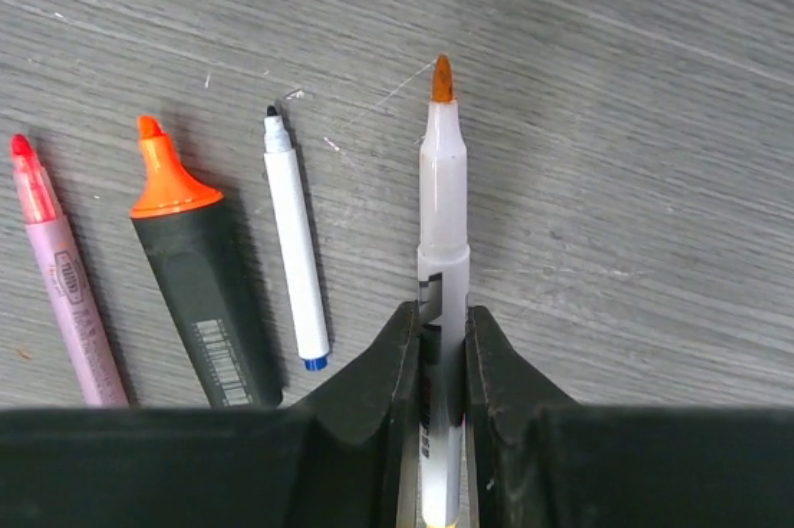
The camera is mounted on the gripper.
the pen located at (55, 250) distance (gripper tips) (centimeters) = 12.1
